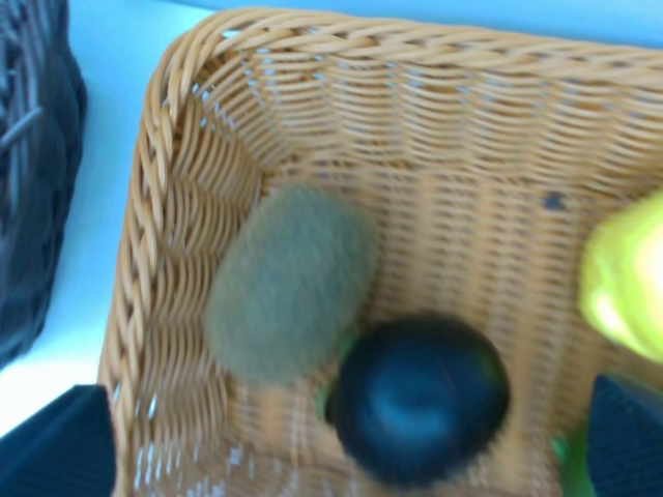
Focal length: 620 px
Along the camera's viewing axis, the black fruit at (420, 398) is 19.9 centimetres out.
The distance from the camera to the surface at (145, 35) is 29.1 centimetres.
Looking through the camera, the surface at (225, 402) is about 26.9 centimetres away.
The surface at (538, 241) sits 27.5 centimetres from the camera.
